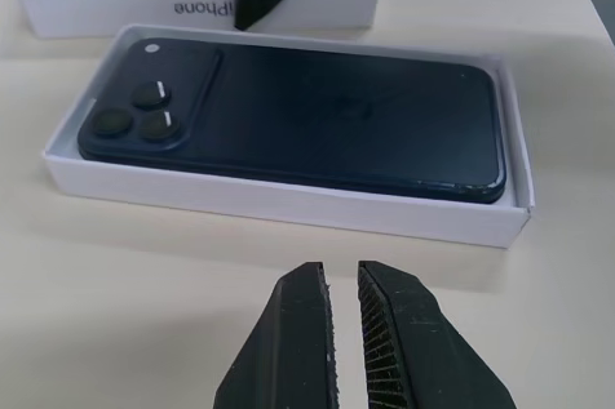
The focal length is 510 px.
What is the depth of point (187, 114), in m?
0.203
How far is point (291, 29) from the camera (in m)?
0.267
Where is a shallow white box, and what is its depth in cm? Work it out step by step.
Position in the image: (269, 199)
Edge pixels: (78, 101), (527, 155)
Size in the image = √((527 - 78)² + (155 - 101)²) = 452 px
Actual size ≈ 18.1 cm
Distance = focal length · actual size / size in the image = 510 · 18.1 / 452 = 20.4 cm
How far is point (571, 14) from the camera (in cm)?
28.6
